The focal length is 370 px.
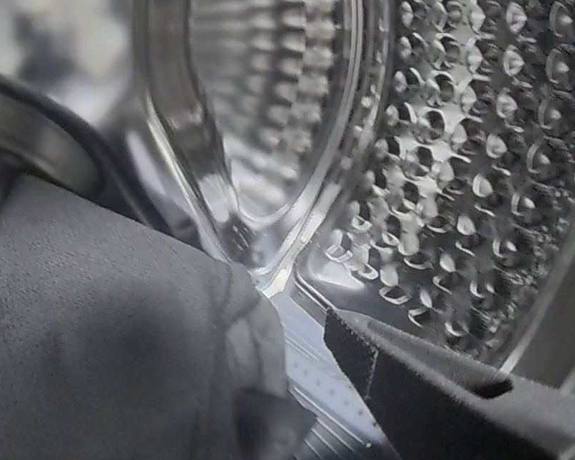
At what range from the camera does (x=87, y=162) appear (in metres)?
0.18

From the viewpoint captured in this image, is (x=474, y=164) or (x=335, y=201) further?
(x=335, y=201)

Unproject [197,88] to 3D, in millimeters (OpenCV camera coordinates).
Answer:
(-47, -78, 195)

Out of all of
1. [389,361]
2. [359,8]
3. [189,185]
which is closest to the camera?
[389,361]

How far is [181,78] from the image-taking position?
18.8cm

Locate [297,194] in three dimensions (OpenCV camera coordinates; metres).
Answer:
(0.009, -0.029, 0.325)

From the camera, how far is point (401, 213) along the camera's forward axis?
0.917ft

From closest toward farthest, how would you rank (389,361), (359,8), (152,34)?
(389,361) → (152,34) → (359,8)

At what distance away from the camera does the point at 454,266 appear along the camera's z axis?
0.808 feet

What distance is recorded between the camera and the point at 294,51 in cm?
31.7

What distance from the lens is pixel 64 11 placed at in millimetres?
129

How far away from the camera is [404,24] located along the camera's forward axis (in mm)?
259

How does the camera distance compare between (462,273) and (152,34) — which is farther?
(462,273)

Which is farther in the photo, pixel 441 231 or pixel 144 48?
pixel 441 231

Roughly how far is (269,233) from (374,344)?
0.22 m

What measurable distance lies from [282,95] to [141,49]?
16.9 cm

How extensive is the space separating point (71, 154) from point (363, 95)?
9.17 inches

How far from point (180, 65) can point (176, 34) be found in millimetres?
17

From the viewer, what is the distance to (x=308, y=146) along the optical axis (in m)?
0.33

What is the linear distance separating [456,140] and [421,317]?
113mm

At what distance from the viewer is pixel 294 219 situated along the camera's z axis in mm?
323

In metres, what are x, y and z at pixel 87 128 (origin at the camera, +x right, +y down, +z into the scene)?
(-0.101, -0.050, 0.168)

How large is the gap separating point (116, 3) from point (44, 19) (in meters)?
0.04
